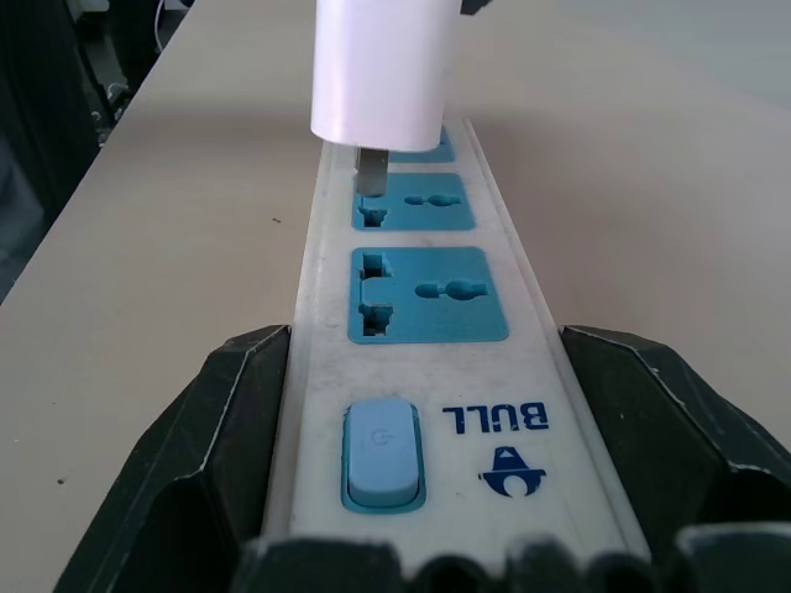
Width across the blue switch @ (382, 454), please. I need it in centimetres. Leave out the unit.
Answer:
1.2
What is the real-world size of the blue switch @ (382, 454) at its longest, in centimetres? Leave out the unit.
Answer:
1.8
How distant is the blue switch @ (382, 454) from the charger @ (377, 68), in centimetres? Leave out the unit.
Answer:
6.4
